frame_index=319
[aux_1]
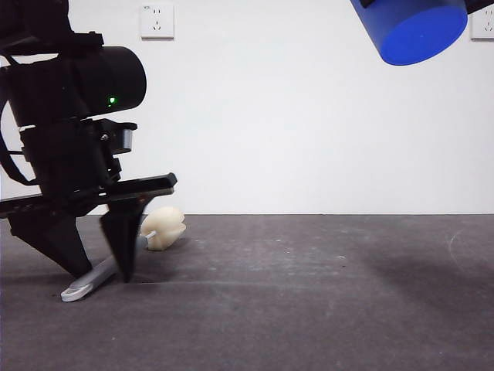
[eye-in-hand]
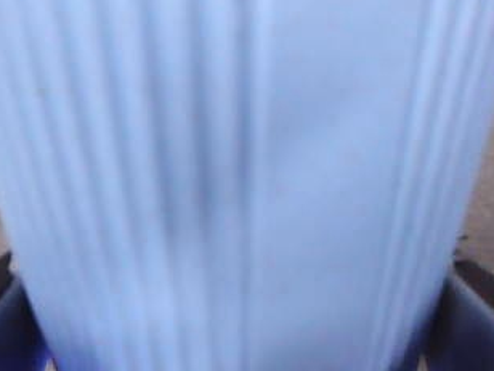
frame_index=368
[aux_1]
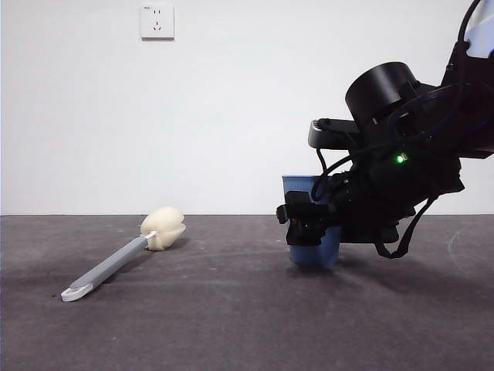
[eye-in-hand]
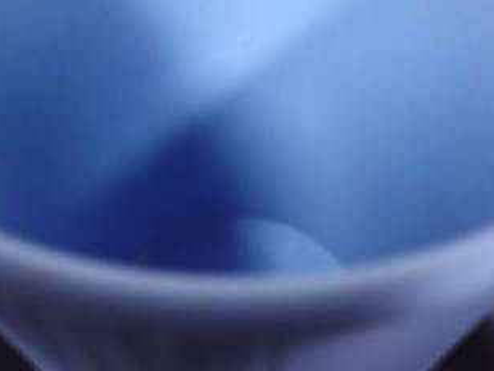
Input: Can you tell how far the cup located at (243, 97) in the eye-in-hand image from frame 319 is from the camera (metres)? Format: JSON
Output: {"estimate_m": 0.063}
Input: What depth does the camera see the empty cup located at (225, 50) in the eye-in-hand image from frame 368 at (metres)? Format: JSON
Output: {"estimate_m": 0.118}
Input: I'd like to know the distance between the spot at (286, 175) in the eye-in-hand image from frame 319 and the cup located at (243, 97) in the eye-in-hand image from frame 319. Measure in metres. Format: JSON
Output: {"estimate_m": 0.010}
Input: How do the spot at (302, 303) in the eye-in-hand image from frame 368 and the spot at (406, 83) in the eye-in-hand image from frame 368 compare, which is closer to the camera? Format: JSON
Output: {"estimate": "spot at (302, 303) in the eye-in-hand image from frame 368"}
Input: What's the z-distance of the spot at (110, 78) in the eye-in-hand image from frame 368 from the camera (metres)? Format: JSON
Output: {"estimate_m": 0.112}
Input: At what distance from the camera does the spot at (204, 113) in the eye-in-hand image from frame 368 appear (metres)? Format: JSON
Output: {"estimate_m": 0.127}
